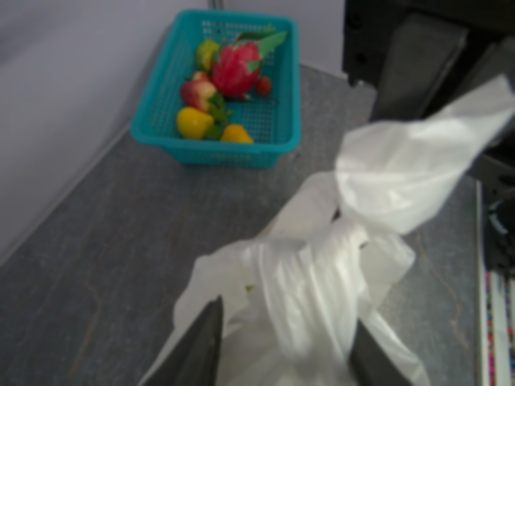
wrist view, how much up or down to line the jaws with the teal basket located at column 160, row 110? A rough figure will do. 0.03 m up.
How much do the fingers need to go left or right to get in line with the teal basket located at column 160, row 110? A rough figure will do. 0.19 m to the left.
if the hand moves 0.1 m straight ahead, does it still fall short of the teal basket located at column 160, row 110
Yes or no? Yes.
